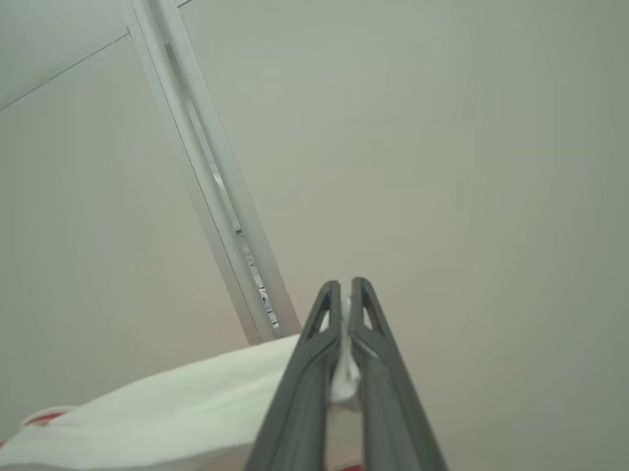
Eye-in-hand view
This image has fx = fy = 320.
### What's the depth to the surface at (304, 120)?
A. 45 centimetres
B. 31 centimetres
A

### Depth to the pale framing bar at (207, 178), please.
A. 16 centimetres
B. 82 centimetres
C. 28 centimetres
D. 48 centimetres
D

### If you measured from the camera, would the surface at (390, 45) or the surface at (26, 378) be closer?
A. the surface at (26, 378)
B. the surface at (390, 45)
B

